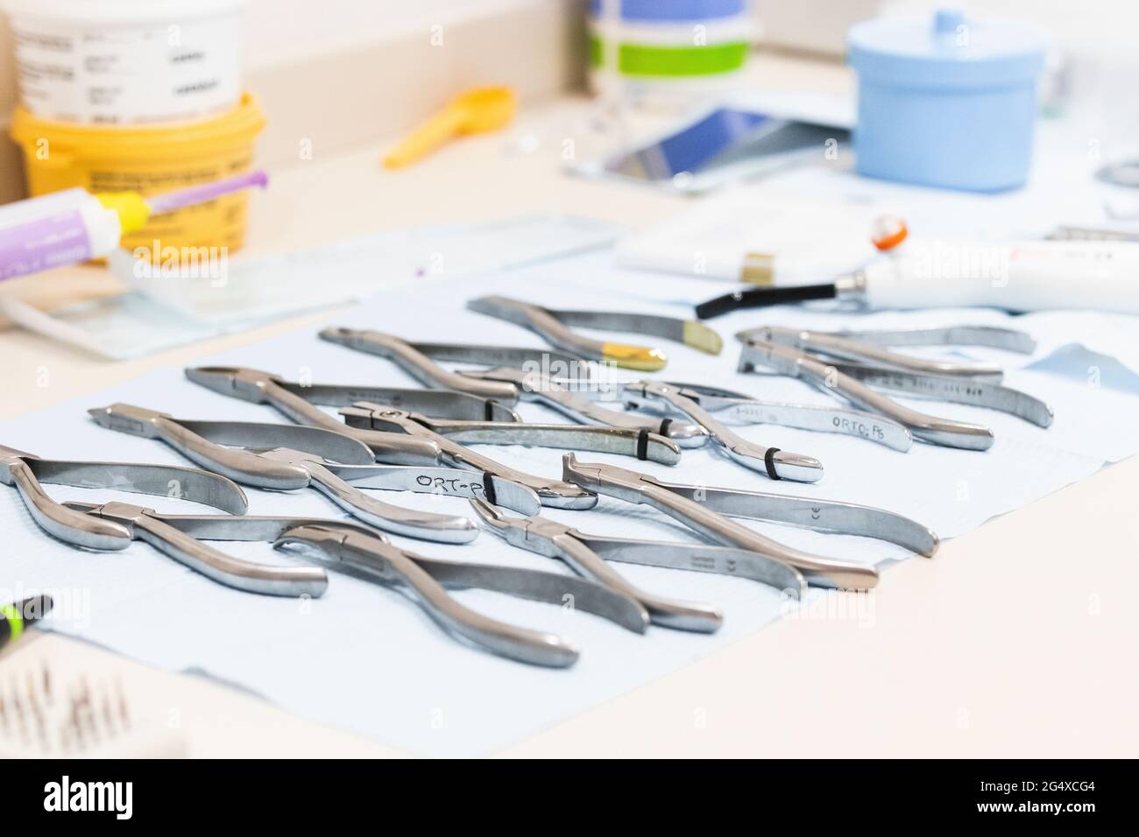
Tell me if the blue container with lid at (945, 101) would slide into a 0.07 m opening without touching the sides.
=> no
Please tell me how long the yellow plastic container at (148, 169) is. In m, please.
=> That's around 0.12 m.
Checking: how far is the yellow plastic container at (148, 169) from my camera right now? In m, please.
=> 1.15 m.
